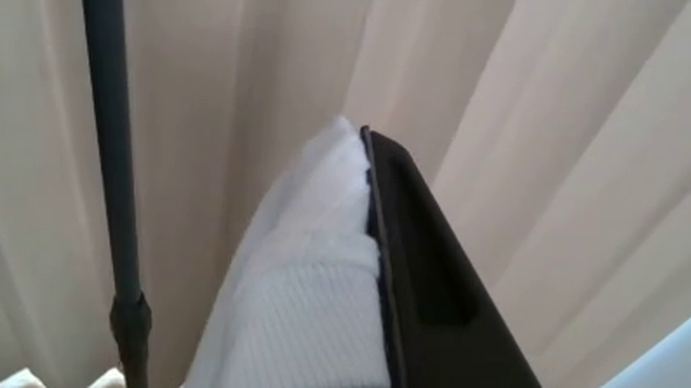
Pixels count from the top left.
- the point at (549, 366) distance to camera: 1249 mm
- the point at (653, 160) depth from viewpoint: 776 mm
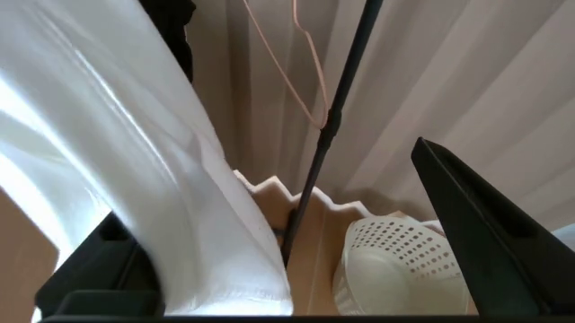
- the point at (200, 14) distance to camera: 735 mm
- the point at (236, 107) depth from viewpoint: 980 mm
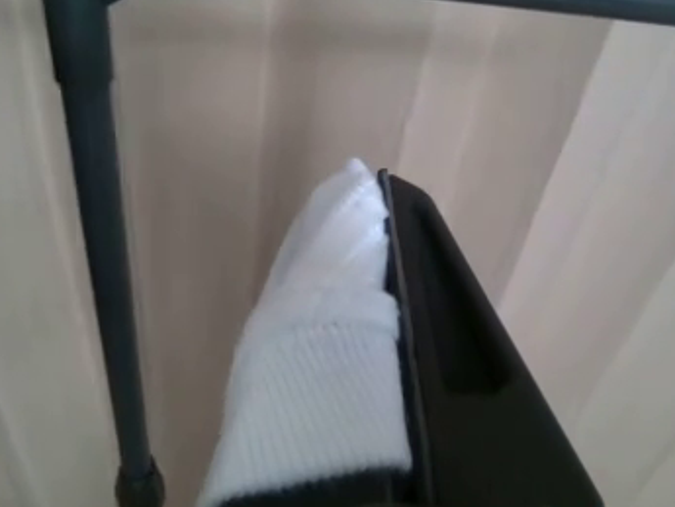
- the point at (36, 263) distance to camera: 684 mm
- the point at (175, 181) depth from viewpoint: 604 mm
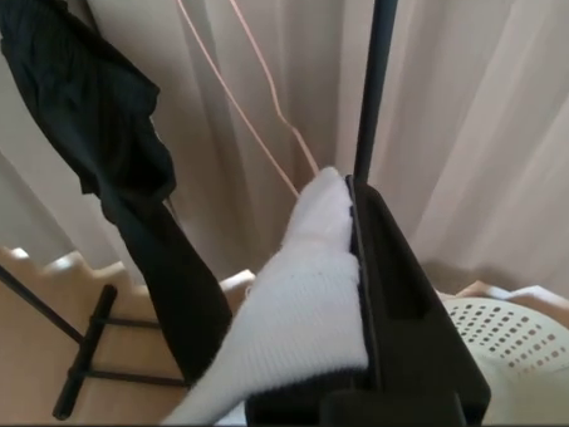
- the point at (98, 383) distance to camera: 1255 mm
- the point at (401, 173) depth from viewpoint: 933 mm
